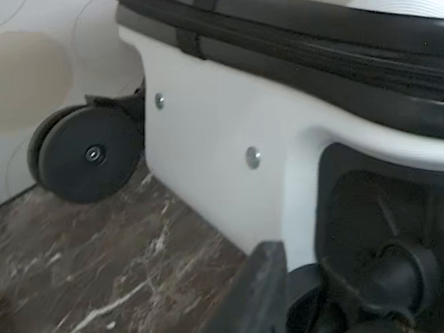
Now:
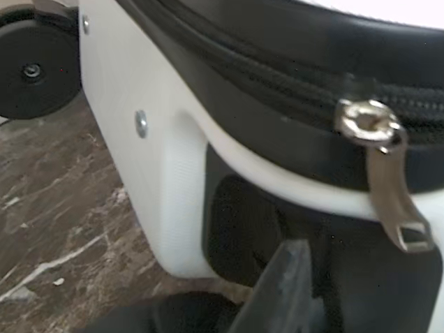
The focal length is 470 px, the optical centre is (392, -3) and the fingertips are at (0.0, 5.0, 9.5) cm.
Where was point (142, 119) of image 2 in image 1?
[256, 153]
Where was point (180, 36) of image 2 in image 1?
[315, 62]
